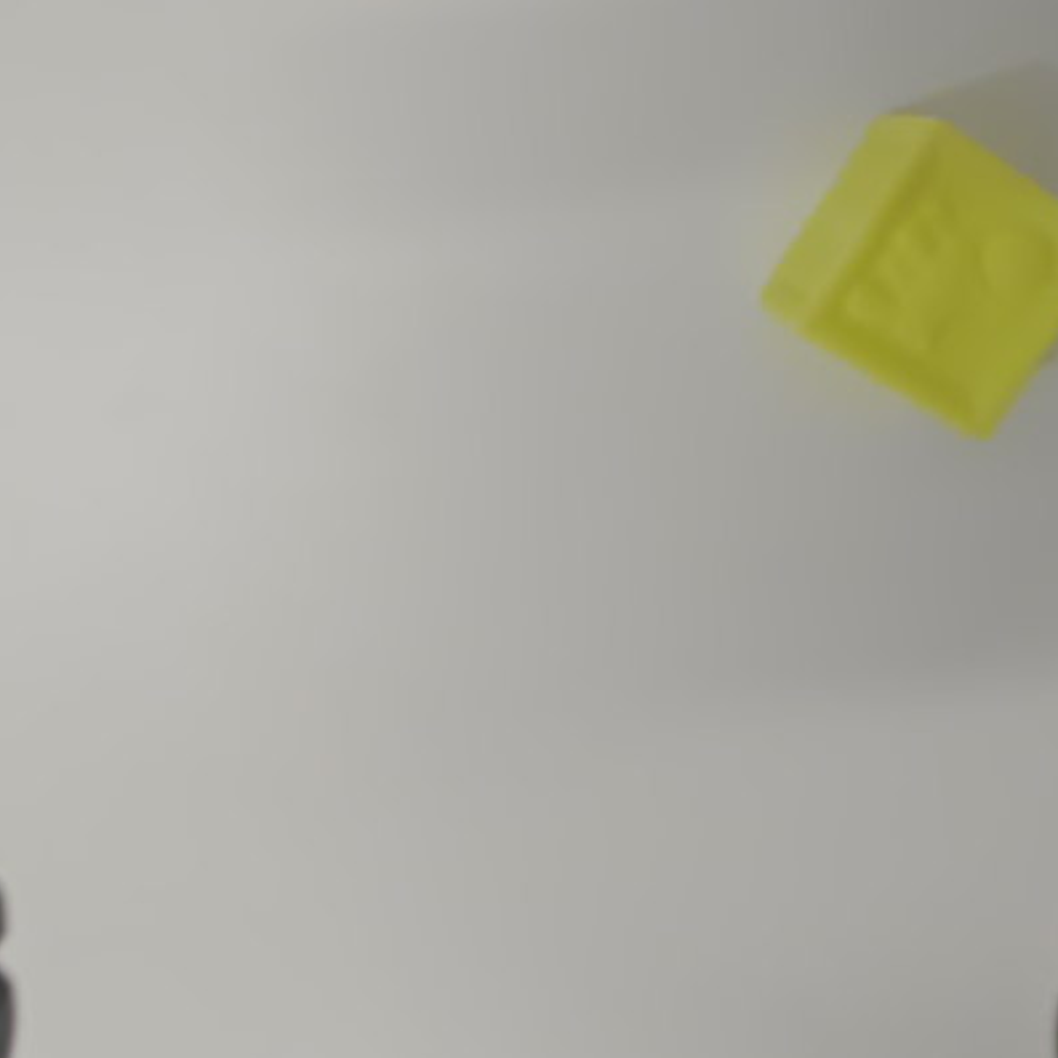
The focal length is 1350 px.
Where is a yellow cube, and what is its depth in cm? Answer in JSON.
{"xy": [939, 267], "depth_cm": 30.5}
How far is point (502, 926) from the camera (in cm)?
42.0
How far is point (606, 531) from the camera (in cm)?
38.0
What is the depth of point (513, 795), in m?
0.406
